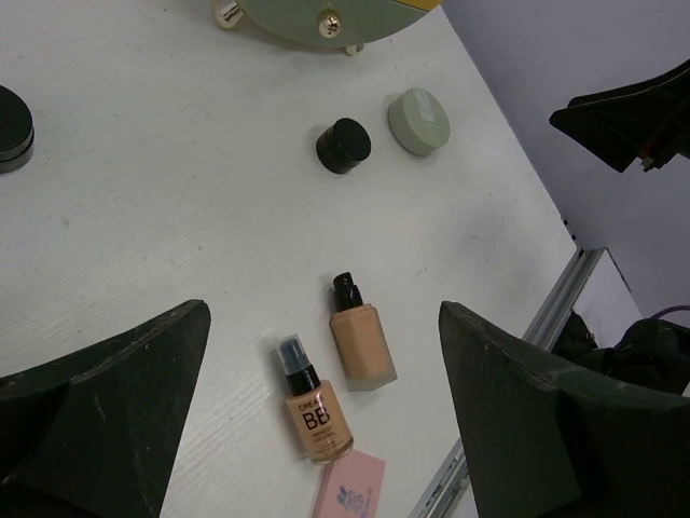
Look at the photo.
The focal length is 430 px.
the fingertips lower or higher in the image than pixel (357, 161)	lower
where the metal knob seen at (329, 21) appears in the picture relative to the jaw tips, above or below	above
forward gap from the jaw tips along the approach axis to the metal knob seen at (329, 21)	0.332 meters
